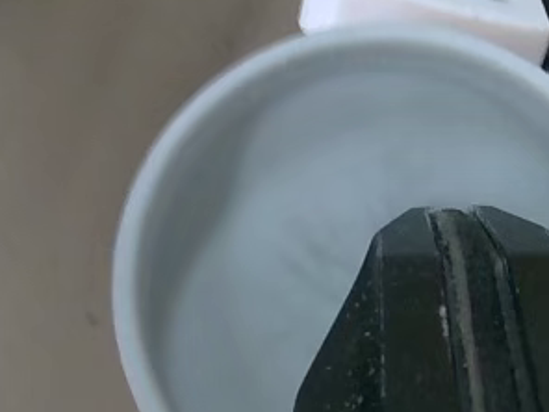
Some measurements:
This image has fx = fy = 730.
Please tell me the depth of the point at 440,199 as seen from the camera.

10.2cm

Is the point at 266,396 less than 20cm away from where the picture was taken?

Yes

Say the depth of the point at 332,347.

6.8cm

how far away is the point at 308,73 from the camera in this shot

9.8cm

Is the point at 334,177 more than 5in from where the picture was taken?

No

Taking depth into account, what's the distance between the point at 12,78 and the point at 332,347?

20.2cm

